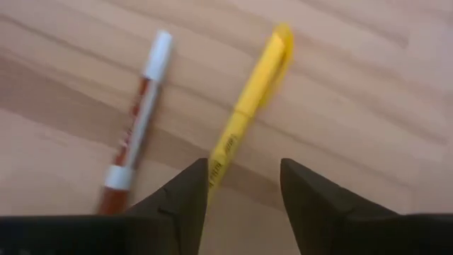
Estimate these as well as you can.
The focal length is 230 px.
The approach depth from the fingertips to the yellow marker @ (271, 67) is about 4 cm.
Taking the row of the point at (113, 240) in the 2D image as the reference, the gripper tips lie above it.
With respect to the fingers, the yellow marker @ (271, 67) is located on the right.
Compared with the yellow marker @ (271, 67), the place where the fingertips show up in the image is lower.
